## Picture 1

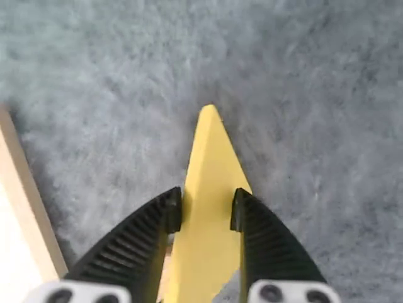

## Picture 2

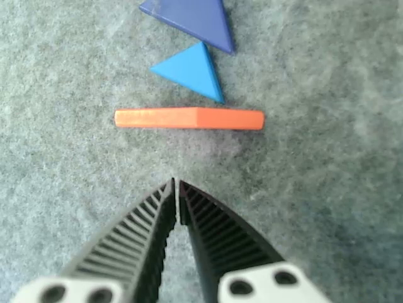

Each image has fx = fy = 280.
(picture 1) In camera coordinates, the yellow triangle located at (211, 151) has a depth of 11.8 cm.
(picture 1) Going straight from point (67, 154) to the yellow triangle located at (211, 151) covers 7.0 cm.
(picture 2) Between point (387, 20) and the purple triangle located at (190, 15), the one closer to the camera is point (387, 20).
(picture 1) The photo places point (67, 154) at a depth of 13.4 cm.
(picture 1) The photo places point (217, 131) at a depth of 11.8 cm.
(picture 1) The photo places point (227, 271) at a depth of 14.3 cm.
